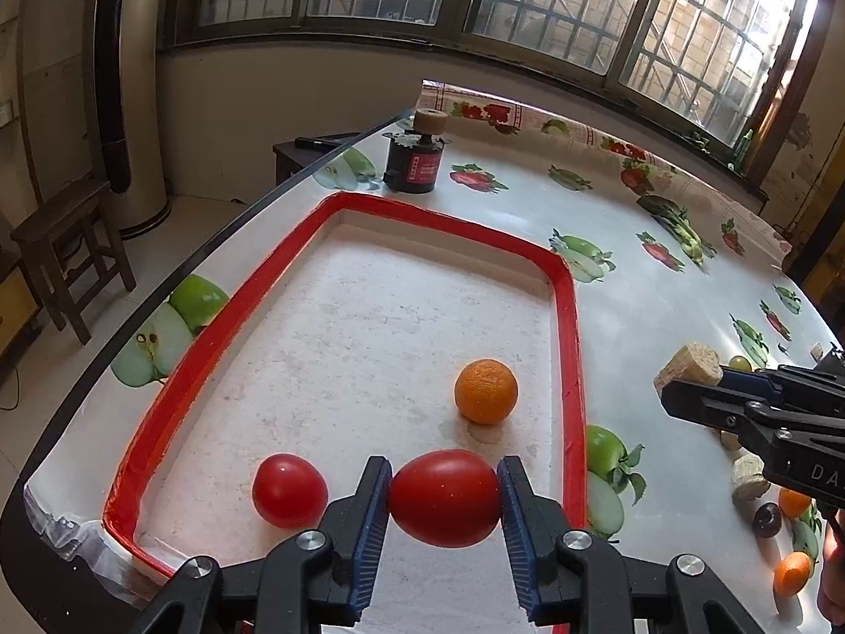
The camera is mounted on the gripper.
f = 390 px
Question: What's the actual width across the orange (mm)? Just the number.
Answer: 35

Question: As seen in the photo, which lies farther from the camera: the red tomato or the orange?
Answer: orange

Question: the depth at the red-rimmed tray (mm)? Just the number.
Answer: 236

